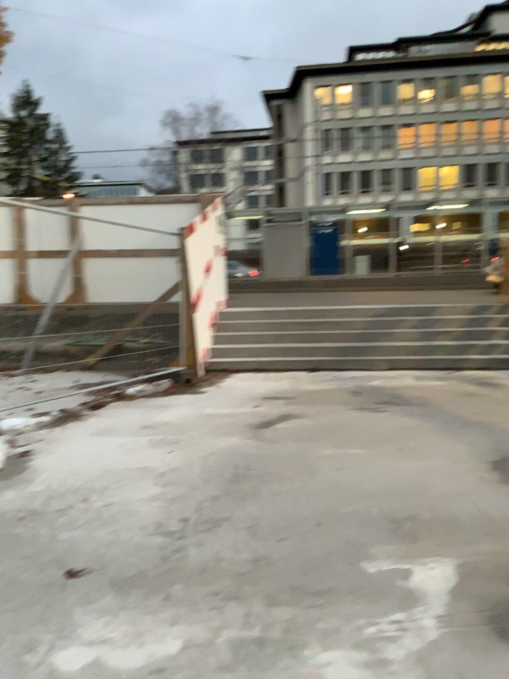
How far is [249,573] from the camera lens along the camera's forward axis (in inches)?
106

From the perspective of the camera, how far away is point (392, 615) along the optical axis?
234 cm

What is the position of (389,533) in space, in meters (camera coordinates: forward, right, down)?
(3.02, 0.73, 1.08)

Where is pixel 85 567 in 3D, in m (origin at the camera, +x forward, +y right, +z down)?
(2.78, -0.83, 1.16)

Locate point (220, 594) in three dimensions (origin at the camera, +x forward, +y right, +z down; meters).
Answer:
(2.52, -0.15, 1.17)

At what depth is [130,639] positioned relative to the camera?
7.34 feet

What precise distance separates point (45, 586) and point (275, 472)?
1719mm

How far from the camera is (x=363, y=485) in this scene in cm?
364

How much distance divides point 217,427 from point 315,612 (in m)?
2.68

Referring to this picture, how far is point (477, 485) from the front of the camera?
358cm

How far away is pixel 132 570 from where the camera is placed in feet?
9.00

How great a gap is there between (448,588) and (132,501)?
75.2 inches

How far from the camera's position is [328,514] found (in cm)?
326

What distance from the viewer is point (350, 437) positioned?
455 centimetres

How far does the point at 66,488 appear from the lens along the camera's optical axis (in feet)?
12.3

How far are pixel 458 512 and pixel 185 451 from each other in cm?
206
